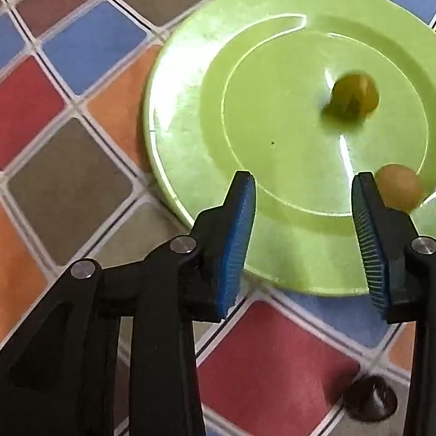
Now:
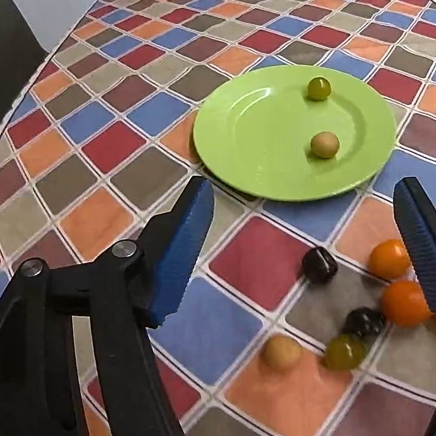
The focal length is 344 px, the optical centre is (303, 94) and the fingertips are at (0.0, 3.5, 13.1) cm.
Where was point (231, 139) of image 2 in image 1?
[219, 106]
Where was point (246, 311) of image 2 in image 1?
out of view
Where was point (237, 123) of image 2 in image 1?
[233, 74]
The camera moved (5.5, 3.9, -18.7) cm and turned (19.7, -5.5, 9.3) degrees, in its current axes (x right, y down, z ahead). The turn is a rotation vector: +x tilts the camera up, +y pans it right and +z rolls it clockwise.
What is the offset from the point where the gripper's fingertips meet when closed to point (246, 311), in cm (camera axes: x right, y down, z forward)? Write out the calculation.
Match in image 1: out of view, so can't triangulate
Depth ≈ 21.9 cm
Right of the camera ≈ -4.3 cm
Down from the camera ≈ 16.4 cm
From the fingertips = (right, down, depth) - fingertips = (-4.3, 16.4, 21.9) - (0.0, 3.5, 13.1) = (-4.3, 12.9, 8.8) cm
Between the fingers? no
